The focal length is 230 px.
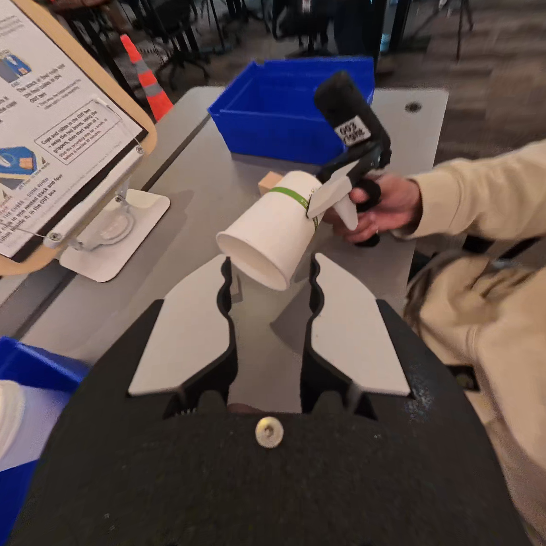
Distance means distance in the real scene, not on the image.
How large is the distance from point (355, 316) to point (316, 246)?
31.4 centimetres

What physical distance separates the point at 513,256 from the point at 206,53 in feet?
11.90

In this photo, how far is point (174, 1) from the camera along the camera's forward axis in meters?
2.12

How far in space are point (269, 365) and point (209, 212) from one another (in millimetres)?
327

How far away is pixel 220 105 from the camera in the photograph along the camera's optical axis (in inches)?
19.64

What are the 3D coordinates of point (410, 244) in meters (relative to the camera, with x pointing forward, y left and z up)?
(0.360, -0.217, 0.045)

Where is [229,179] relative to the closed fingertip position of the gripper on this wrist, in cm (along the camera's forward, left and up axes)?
(37.3, 9.6, 20.2)

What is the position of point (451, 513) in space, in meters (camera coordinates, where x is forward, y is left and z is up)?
(0.039, -0.030, -0.041)

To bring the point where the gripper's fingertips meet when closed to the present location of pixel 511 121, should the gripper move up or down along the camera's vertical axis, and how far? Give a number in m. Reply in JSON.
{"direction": "up", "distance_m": 0.942}

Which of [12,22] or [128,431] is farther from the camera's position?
[12,22]

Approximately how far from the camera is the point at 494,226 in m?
0.33

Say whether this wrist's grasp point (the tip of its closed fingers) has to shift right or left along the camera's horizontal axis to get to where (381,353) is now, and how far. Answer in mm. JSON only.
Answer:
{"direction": "right", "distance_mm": 35}

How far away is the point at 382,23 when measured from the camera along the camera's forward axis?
127.7 cm

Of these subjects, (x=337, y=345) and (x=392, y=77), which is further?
(x=392, y=77)

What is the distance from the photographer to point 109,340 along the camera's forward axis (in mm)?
377

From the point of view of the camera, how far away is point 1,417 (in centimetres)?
21.6

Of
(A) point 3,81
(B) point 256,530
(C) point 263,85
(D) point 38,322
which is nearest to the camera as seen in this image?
(B) point 256,530

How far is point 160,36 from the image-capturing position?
2.24 m

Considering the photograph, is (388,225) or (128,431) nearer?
(128,431)

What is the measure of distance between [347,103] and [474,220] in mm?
251

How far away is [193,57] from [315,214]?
3627 mm

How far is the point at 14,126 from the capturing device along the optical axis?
29.7 centimetres

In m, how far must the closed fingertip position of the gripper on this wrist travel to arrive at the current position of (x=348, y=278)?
0.05

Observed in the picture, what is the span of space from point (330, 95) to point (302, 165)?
23.8 centimetres

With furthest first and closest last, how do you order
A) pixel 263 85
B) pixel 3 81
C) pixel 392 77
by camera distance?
pixel 392 77, pixel 263 85, pixel 3 81

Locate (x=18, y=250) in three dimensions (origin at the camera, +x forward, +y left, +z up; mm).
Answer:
(300, 334, 30)

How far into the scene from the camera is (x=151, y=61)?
300.0 cm
